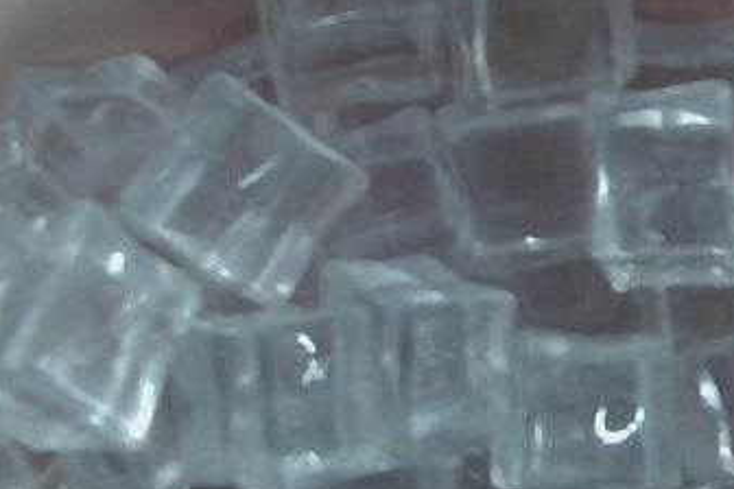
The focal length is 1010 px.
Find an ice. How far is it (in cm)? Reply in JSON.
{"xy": [245, 193], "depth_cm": 14.2}
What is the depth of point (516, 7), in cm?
15.1
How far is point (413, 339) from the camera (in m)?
0.139
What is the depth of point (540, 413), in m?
0.149
